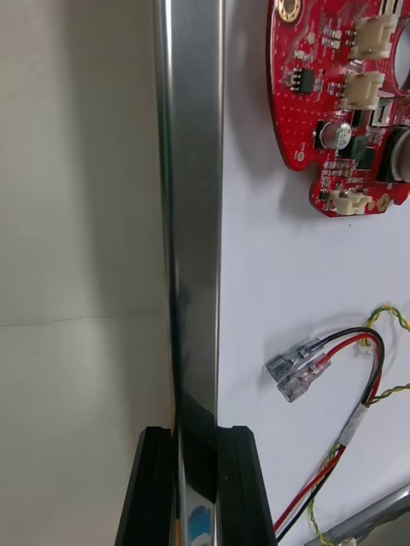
depth of the spot at (276, 496) = 20.7 centimetres
depth of the spot at (283, 295) = 14.2 centimetres
depth of the spot at (52, 316) = 11.2 centimetres
depth of the spot at (104, 206) = 10.4 centimetres
depth of the spot at (366, 130) = 11.7 centimetres
